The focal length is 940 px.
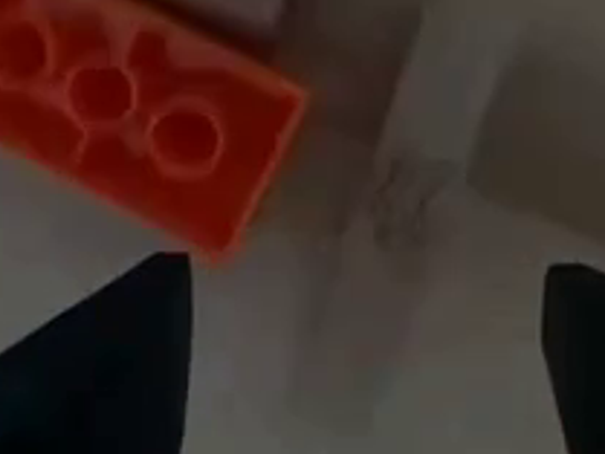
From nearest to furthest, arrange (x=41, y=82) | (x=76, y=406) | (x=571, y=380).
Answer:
(x=76, y=406) → (x=571, y=380) → (x=41, y=82)

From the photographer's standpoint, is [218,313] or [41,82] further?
[218,313]

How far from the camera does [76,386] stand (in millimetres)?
73

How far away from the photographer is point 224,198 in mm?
159

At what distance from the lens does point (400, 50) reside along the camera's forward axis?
0.171 meters

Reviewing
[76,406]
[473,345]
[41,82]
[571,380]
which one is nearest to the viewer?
[76,406]

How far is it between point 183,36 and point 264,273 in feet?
0.170

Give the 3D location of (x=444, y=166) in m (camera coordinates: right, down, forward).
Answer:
(0.026, -0.012, 0.175)

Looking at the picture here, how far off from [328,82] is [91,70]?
44 millimetres

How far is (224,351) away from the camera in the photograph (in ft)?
0.616

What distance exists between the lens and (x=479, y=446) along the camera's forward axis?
186 millimetres

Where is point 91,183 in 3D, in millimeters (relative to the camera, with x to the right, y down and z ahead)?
(-36, -8, 159)

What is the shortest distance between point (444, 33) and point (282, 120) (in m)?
0.037

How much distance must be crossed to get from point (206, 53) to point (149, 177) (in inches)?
0.93

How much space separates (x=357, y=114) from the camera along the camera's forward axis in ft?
0.572

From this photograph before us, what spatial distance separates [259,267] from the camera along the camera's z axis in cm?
18.3

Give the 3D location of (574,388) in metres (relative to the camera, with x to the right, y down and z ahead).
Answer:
(0.028, 0.016, 0.099)

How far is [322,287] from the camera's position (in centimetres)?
18.3

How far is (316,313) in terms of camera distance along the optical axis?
0.184 m

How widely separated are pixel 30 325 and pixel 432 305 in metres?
0.080

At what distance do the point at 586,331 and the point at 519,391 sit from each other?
0.091 metres

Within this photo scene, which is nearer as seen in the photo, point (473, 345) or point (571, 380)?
point (571, 380)
